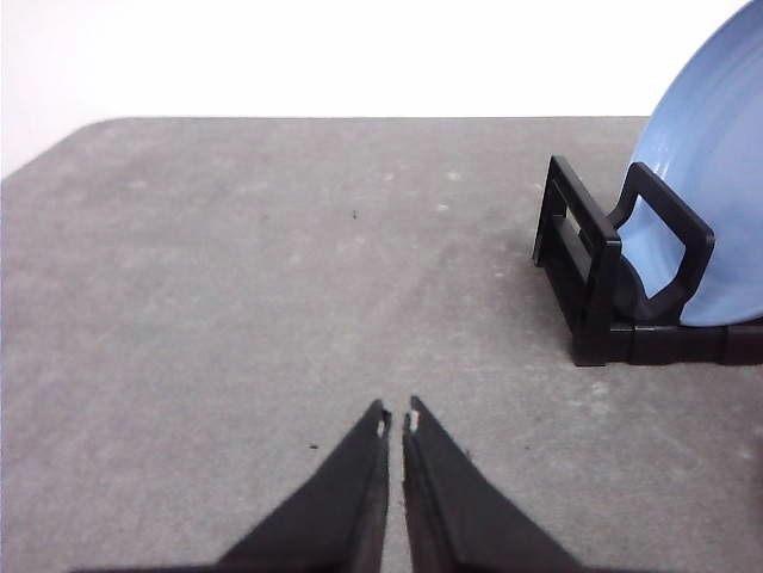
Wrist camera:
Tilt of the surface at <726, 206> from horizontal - 63°
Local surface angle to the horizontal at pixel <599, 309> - 87°
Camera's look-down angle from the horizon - 34°
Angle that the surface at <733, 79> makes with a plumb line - 11°
